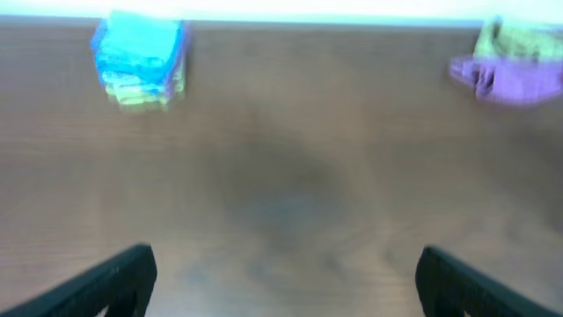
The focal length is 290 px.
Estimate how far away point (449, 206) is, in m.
0.501
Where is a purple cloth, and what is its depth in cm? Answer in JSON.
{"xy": [516, 84], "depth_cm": 62.8}
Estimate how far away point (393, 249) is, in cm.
45.2
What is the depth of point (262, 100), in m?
0.571
